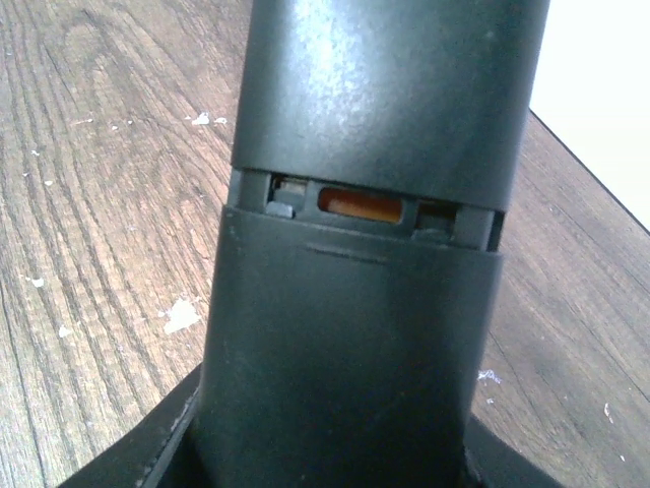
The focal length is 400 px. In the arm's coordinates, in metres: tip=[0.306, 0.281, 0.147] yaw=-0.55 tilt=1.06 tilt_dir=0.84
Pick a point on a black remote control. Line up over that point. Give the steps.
Black remote control: pixel (366, 255)
Spot straight below the gripper: (329, 387)
Gap right in the image: about -0.011 m (measured parallel to the ground, though from here the point appears right of the landing spot)
Gap up in the image: about 0.005 m
Image right, in the arm's axes = (cos(yaw), sin(yaw)) = (cos(-0.55), sin(-0.55)) = (0.853, -0.523)
Image up, in the arm's axes = (-sin(yaw), cos(yaw)) = (0.523, 0.853)
Move = gap right * image right + gap up * image up = -0.011 * (0.853, -0.523) + 0.005 * (0.523, 0.853) = (-0.007, 0.010) m
New position = tip + move = (0.306, 0.281) + (-0.007, 0.010) = (0.299, 0.291) m
Distance to move = sqrt((-0.007)^2 + 0.010^2) = 0.012 m
Lined up to begin with (within 0.02 m)? 0.012 < 0.02, so yes
